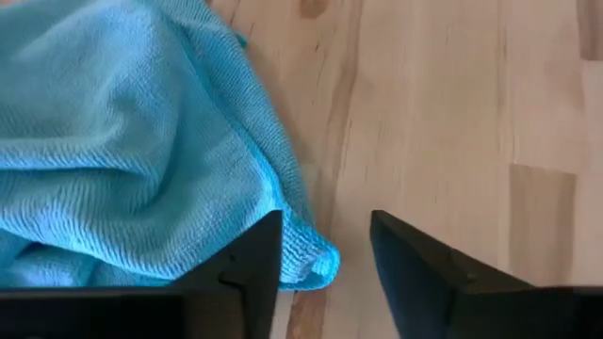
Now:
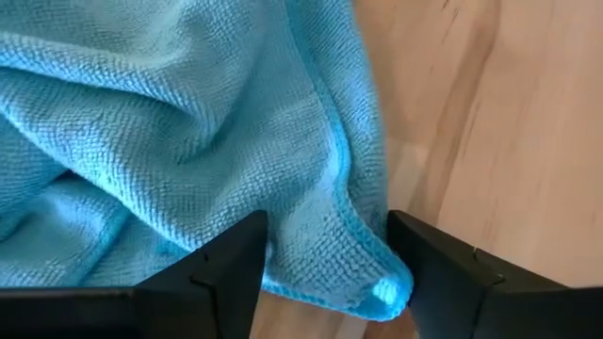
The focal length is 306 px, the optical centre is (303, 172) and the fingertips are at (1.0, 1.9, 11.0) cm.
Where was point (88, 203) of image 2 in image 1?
[53, 267]
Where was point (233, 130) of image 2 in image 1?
[174, 176]
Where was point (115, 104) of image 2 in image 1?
[70, 179]
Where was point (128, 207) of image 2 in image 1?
[100, 258]
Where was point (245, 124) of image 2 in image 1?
[183, 169]
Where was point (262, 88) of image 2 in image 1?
[190, 137]
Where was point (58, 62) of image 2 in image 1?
[13, 157]
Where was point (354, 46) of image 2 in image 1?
[256, 88]
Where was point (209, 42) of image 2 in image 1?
[138, 113]
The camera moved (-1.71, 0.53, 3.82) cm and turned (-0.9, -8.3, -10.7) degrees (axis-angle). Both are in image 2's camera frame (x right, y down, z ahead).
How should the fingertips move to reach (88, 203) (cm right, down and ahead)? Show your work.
Same point in image 1: (53, 267)
Lens distortion: small
Without the rotation = (53, 267) rotated by (0.9, 8.3, 10.7) degrees = (109, 213)
Disparity in x = 109 - 88 = 21 px
Pixels from centre = 109 - 303 = -194 px
Depth = (focal length * move right - pixels from centre * move ahead) / disparity = (306 * (-1.71) - (-194) * 3.82) / 21 = (-523.26 - (-741.08)) / 21 = 217.82 / 21 = 10.4 cm
Right of the camera = (x - centre x) * depth / focal length = (88 - 303) * 10.4 / 306 = -7.3 cm
Down from the camera = (y - centre y) * depth / focal length = (203 - 172) * 10.4 / 306 = 1.1 cm
Offset = (right, down, depth) - fingertips = (-7.3, 1.1, 10.4) - (1.0, 1.9, 11.0) = (-8.3, -0.8, -0.6) cm
Between the fingers? no
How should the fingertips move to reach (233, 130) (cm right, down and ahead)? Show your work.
Same point in image 1: (174, 176)
Lens distortion: small
Without the rotation = (174, 176) rotated by (0.9, 8.3, 10.7) degrees = (225, 152)
Disparity in y = 152 - 130 = 22 px
Pixels from centre = 152 - 172 = -20 px
Depth = (focal length * move down - pixels from centre * move ahead) / disparity = (306 * 0.53 - (-20) * 3.82) / 22 = (162.18 - (-76.4)) / 22 = 238.58 / 22 = 10.8 cm
Right of the camera = (x - centre x) * depth / focal length = (233 - 303) * 10.8 / 306 = -2.5 cm
Down from the camera = (y - centre y) * depth / focal length = (130 - 172) * 10.8 / 306 = -1.5 cm
Offset = (right, down, depth) - fingertips = (-2.5, -1.5, 10.8) - (1.0, 1.9, 11.0) = (-3.5, -3.4, -0.2) cm
Between the fingers? no
